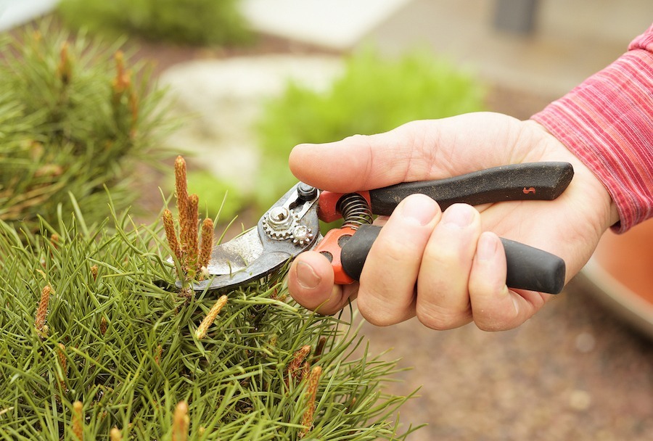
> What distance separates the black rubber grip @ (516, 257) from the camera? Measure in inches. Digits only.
20.0
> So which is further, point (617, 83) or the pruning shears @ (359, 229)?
point (617, 83)
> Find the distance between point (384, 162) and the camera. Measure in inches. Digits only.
23.3
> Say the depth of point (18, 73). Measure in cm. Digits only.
63.1
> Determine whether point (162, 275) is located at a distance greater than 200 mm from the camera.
yes
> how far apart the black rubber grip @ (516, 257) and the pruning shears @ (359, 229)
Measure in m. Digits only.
0.085
